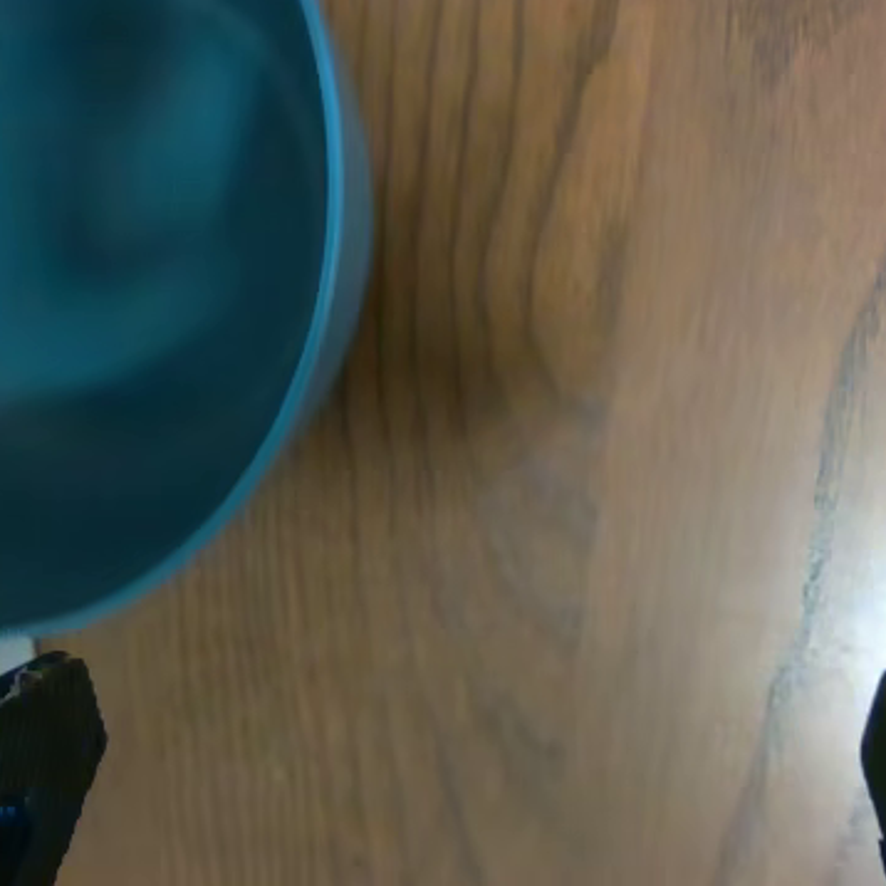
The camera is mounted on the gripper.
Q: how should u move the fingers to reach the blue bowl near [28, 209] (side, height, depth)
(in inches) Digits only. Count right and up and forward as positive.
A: [-4.5, 1.6, 5.4]
